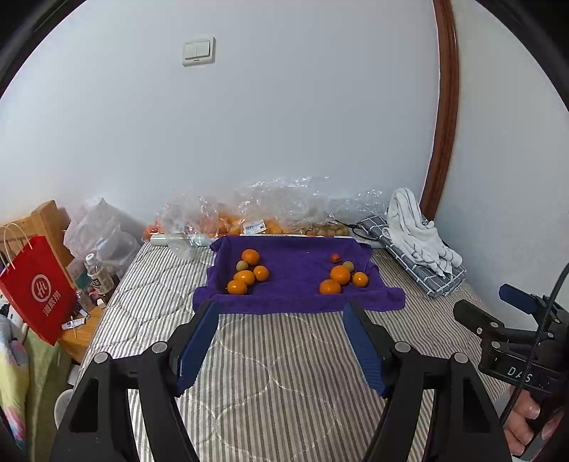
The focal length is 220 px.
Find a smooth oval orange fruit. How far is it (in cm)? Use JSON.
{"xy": [235, 288], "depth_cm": 38.3}
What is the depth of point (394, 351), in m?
0.07
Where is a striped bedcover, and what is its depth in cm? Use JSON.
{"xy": [281, 388], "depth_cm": 25.1}
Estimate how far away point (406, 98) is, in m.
0.49
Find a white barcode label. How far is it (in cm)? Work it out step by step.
Location: (253, 226)
Endpoints: (243, 229), (265, 225)
Size in pixels = √((265 − 243)² + (229 − 225)²) = 22 px
True size ≈ 6.0 cm
Depth = focal length × true size ÷ size in pixels = 220 × 6.0 ÷ 22 = 60.0 cm
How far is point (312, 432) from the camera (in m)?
0.20
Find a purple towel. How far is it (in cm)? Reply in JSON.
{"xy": [299, 263], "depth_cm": 49.5}
